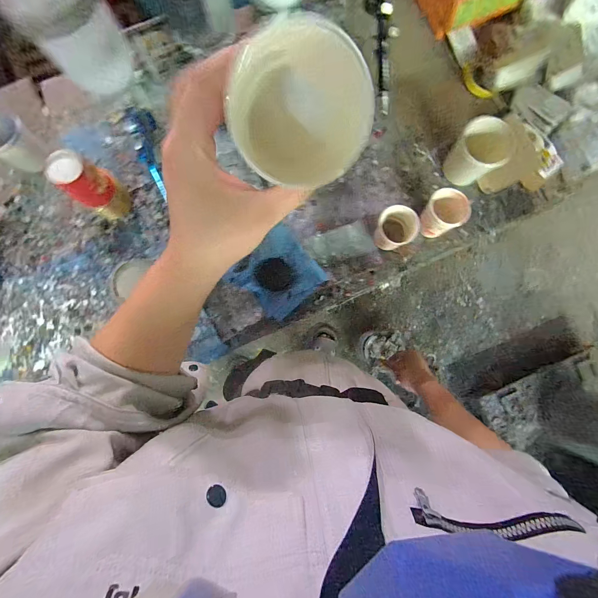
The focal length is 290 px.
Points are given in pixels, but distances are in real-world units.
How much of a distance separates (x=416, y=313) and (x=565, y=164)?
40.34 inches

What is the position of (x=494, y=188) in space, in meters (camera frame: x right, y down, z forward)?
(0.399, -0.225, 0.598)

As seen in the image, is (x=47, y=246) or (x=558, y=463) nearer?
(x=47, y=246)

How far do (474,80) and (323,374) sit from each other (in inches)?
26.42

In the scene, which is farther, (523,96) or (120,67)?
(523,96)

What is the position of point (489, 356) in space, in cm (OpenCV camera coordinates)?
(100.6, 30.5, 154.9)

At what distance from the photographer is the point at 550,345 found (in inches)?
61.86

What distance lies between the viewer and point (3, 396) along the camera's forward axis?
24.0 cm

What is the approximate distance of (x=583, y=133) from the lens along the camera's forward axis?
0.556 m

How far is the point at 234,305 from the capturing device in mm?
567

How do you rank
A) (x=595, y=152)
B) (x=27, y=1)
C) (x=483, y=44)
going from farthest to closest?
(x=483, y=44)
(x=595, y=152)
(x=27, y=1)

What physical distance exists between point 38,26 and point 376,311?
1423 mm

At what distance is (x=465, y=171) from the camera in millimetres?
551

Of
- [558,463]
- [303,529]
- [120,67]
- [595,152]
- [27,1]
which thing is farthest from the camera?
[558,463]

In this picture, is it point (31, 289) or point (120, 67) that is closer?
point (120, 67)

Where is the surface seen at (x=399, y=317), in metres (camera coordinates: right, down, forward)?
(0.526, 0.095, 1.537)

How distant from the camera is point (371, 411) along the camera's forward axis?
0.994 feet

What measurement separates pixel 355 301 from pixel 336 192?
97.7 cm

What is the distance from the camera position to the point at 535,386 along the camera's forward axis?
1363 millimetres

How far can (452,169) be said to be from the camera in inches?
22.75

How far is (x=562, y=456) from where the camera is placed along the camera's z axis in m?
1.243

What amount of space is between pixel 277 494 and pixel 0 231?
0.717 metres

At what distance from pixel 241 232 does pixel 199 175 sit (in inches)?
1.96
